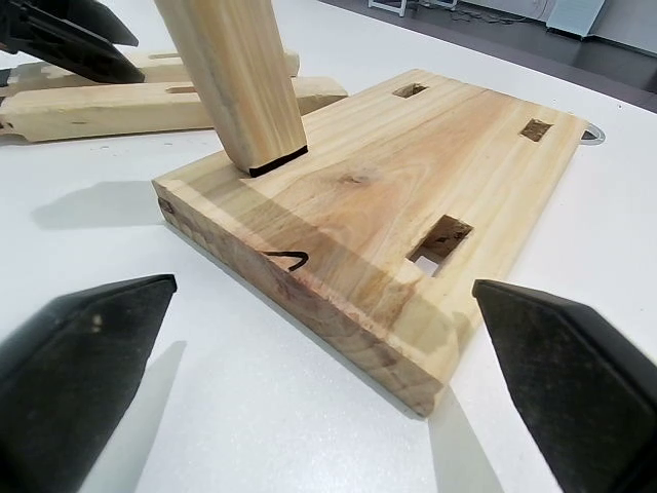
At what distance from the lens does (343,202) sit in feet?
0.449

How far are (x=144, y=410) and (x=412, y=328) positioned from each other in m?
0.088

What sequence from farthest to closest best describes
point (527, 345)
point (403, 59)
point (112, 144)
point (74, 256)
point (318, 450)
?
point (403, 59), point (112, 144), point (74, 256), point (318, 450), point (527, 345)

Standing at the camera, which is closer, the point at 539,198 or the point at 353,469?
the point at 353,469

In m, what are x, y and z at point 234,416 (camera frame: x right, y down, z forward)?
(-0.030, 0.049, 0.102)

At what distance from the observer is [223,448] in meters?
0.096

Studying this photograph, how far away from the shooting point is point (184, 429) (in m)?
0.097

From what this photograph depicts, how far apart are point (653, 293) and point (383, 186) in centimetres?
14.2

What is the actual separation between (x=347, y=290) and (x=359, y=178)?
0.068m

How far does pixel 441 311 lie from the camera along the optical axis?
0.338ft

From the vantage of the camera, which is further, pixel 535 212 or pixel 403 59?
pixel 403 59

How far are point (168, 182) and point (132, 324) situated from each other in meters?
0.083

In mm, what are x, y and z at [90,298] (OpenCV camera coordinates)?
(-48, 7, 64)

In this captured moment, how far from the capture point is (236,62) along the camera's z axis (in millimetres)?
113

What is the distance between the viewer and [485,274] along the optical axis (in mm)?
116

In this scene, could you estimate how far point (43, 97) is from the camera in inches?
7.36

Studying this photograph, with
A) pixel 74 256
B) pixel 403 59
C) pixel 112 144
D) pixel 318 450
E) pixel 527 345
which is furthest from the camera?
pixel 403 59

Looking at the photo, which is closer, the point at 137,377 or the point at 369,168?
the point at 137,377

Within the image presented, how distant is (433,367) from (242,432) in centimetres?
6.3

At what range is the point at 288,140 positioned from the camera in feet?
0.481

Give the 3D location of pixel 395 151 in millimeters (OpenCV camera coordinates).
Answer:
(37, -62, 170)

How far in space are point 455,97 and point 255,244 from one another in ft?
0.653

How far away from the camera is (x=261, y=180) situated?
0.144 metres
